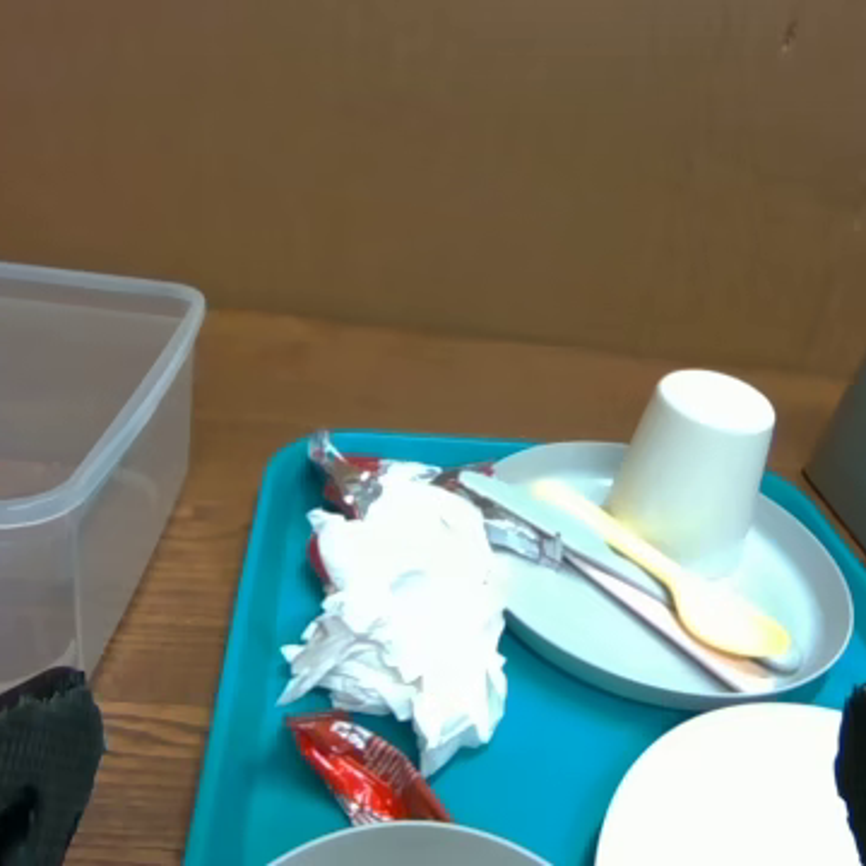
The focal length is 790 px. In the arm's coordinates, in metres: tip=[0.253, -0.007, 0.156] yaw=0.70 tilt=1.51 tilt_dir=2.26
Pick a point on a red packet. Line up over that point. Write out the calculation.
Red packet: at (362, 768)
Spot straight below the gripper: below the image
Error right in the image ≈ -0.012 m
Error up in the image ≈ 0.103 m
Image right, in the arm's axes = (cos(yaw), sin(yaw)) = (cos(0.70), sin(0.70)) = (0.765, 0.644)
Image up, in the arm's axes = (-sin(yaw), cos(yaw)) = (-0.644, 0.765)
Move = error right × image right + error up × image up = -0.012 × (0.765, 0.644) + 0.103 × (-0.644, 0.765) = (-0.076, 0.071) m
Target = tip + move = (0.253, -0.007) + (-0.076, 0.071) = (0.177, 0.064) m
Length of the move = √((-0.076)² + 0.071²) = 0.104 m
Lined up already (within 0.02 m)? 0.104 ≥ 0.02, so no
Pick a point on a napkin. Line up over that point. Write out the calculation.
Napkin: at (417, 612)
Spot straight below the gripper: below the image
Error right in the image ≈ 0.001 m
Error up in the image ≈ 0.148 m
Image right, in the arm's axes = (cos(yaw), sin(yaw)) = (cos(0.70), sin(0.70)) = (0.765, 0.644)
Image up, in the arm's axes = (-sin(yaw), cos(yaw)) = (-0.644, 0.765)
Move = error right × image right + error up × image up = 0.001 × (0.765, 0.644) + 0.148 × (-0.644, 0.765) = (-0.095, 0.114) m
Target = tip + move = (0.253, -0.007) + (-0.095, 0.114) = (0.158, 0.107) m
Length of the move = √((-0.095)² + 0.114²) = 0.148 m
Lined up already (within 0.02 m)? 0.148 ≥ 0.02, so no
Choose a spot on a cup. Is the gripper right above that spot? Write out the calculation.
Cup: at (698, 470)
Spot straight below the gripper: below the image
Error right in the image ≈ 0.125 m
Error up in the image ≈ 0.243 m
Image right, in the arm's axes = (cos(yaw), sin(yaw)) = (cos(0.70), sin(0.70)) = (0.765, 0.644)
Image up, in the arm's axes = (-sin(yaw), cos(yaw)) = (-0.644, 0.765)
Move = error right × image right + error up × image up = 0.125 × (0.765, 0.644) + 0.243 × (-0.644, 0.765) = (-0.061, 0.266) m
Target = tip + move = (0.253, -0.007) + (-0.061, 0.266) = (0.192, 0.259) m
Length of the move = √((-0.061)² + 0.266²) = 0.273 m
Lined up (within 0.02 m)? 0.273 ≥ 0.02, so no
